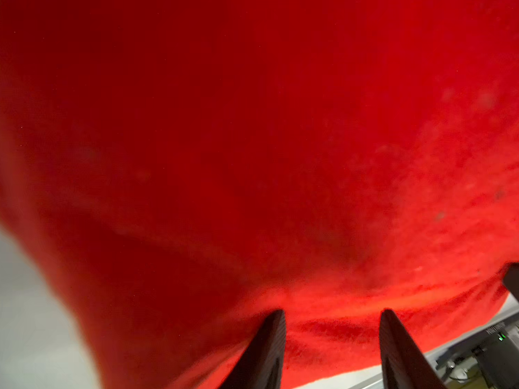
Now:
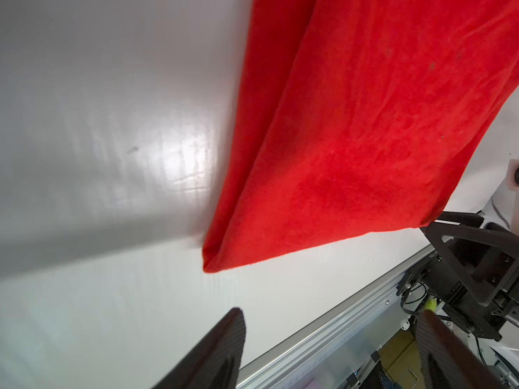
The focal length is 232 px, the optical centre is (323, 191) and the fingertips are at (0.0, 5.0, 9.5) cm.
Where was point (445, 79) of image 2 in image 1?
[470, 223]
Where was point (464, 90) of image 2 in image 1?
[518, 224]
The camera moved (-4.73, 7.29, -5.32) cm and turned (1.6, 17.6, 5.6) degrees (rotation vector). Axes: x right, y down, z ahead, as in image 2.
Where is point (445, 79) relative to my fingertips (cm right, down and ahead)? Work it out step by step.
Same point in image 1: (470, 223)
Lens distortion: small
Corrected for the turn = (470, 223) rotated by (-1.6, -17.6, -5.6) degrees = (387, 216)
Parallax in y = 216 - 79 = 137 px
Pixels from centre = 216 - 191 = 25 px
Depth = (focal length · move down - pixels from centre · move ahead) / parallax = (232 · 7.29 - 25 · (-5.32)) / 137 = (1691.28 - (-133)) / 137 = 1824.28 / 137 = 13.3 cm
Right of the camera ≈ 7.0 cm
Down from the camera ≈ -6.0 cm
Offset = (right, down, depth) - fingertips = (7.0, -6.0, 13.3) - (0.0, 5.0, 9.5) = (7.0, -11.0, 3.8) cm
If I closed now, would that point be between the fingertips? no
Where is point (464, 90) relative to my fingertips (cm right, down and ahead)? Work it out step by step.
Same point in image 1: (518, 224)
Lens distortion: small
Corrected for the turn = (518, 224) rotated by (-1.6, -17.6, -5.6) degrees = (421, 212)
Parallax in y = 212 - 90 = 122 px
Pixels from centre = 212 - 191 = 21 px
Depth = (focal length · move down - pixels from centre · move ahead) / parallax = (232 · 7.29 - 21 · (-5.32)) / 122 = (1691.28 - (-111.72)) / 122 = 1803 / 122 = 14.8 cm
Right of the camera ≈ 9.0 cm
Down from the camera ≈ -6.1 cm
Offset = (right, down, depth) - fingertips = (9.0, -6.1, 14.8) - (0.0, 5.0, 9.5) = (9.0, -11.1, 5.3) cm
If I closed now, would that point be between the fingertips? no
